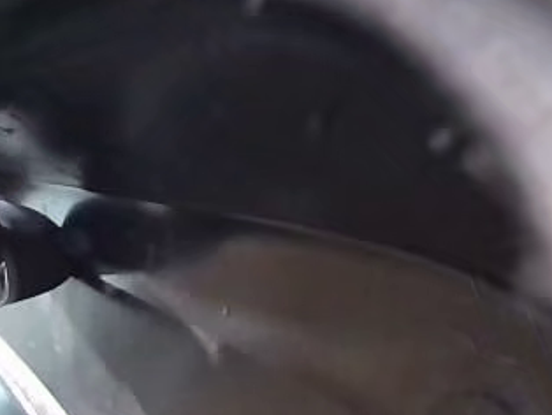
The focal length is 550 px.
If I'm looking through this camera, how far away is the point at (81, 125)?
About 10.1 cm
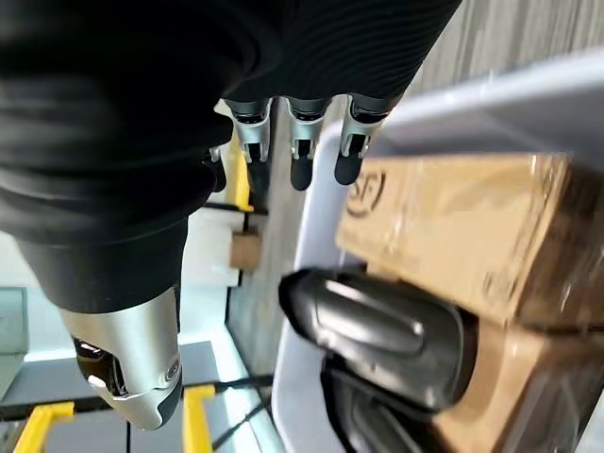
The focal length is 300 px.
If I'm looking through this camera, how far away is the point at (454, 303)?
About 32.2 cm
